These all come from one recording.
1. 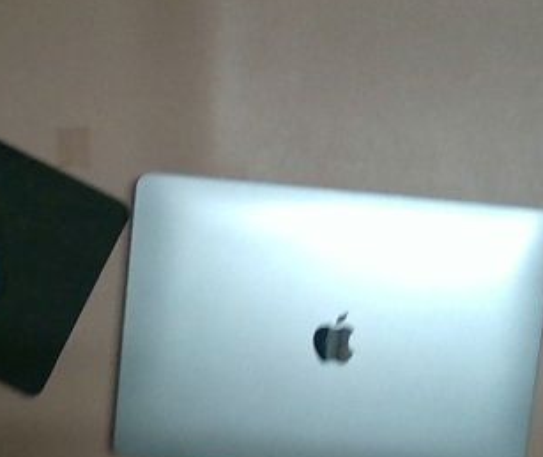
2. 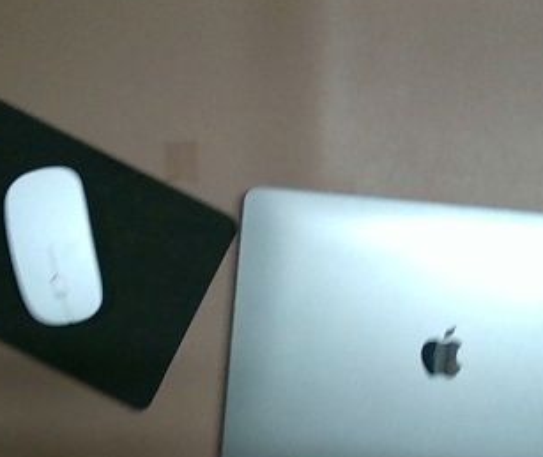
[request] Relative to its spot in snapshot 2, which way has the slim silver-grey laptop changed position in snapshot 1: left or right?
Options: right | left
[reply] left
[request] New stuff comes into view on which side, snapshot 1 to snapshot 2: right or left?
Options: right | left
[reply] left
